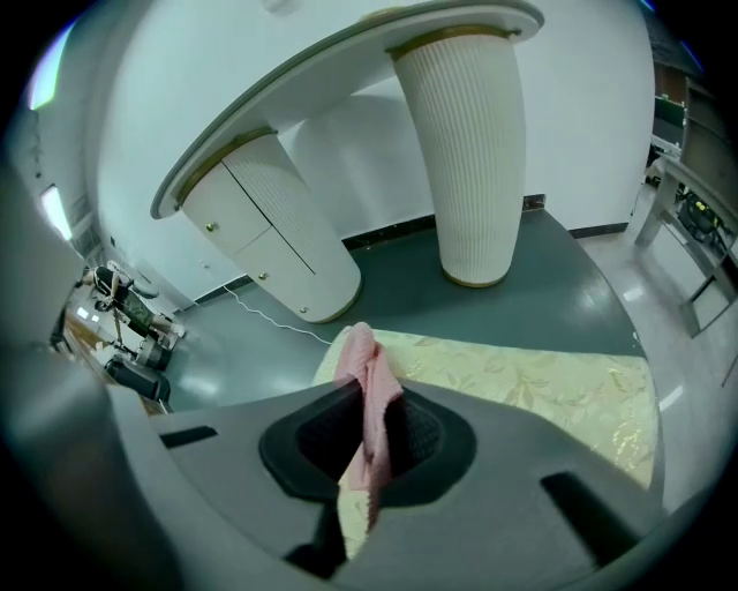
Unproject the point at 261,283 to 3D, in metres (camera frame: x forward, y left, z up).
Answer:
(0.574, 0.407, 0.022)

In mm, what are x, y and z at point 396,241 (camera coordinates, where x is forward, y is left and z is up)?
(1000, -143, 282)

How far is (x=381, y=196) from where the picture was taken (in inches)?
33.45

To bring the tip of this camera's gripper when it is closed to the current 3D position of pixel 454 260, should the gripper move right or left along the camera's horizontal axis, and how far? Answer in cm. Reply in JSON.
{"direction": "right", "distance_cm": 30.9}

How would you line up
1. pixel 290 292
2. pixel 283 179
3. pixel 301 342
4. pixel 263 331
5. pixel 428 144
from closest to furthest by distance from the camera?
pixel 428 144
pixel 283 179
pixel 290 292
pixel 301 342
pixel 263 331

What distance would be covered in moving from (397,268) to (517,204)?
22.66 inches

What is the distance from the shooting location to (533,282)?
53.5 cm

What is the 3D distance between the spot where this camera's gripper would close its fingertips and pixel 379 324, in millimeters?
601

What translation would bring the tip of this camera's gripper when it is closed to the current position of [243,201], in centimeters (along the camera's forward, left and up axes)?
(27.5, 34.4, 29.4)

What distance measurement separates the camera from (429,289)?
713 mm

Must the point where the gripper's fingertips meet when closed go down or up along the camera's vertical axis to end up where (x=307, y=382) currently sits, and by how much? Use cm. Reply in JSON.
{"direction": "down", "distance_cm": 33.4}

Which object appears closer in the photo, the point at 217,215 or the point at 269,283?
the point at 217,215

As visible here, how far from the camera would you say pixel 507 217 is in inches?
15.73

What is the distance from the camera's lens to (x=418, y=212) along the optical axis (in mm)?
904

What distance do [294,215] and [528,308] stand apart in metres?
0.86

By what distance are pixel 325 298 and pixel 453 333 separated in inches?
20.18

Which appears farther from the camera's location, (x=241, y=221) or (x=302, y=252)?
(x=302, y=252)

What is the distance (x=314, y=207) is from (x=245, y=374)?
0.96 m

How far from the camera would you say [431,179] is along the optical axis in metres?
0.44

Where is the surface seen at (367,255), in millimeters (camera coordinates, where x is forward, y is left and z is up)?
(1016, 27, 201)

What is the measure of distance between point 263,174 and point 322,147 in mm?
451

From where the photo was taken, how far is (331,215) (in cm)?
95.1

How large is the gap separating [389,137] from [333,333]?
916 millimetres

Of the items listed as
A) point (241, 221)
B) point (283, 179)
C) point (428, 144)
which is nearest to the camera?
point (428, 144)

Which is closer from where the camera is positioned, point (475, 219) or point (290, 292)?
point (475, 219)

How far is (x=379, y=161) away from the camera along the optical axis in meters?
0.71

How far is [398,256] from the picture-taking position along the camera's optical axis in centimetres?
91.2
